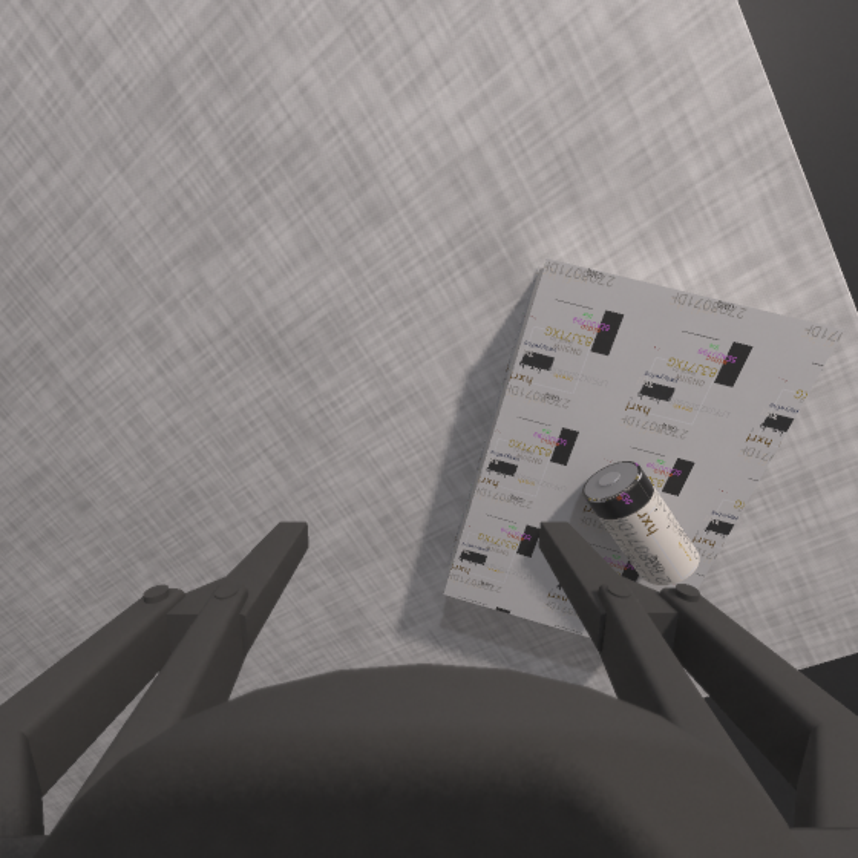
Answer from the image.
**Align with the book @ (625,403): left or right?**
Right.

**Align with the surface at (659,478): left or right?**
Right.

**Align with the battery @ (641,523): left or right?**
Right.

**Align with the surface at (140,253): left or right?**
Left.

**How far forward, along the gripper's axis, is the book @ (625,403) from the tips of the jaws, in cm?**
9.4 cm.

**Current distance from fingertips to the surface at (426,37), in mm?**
256 mm.

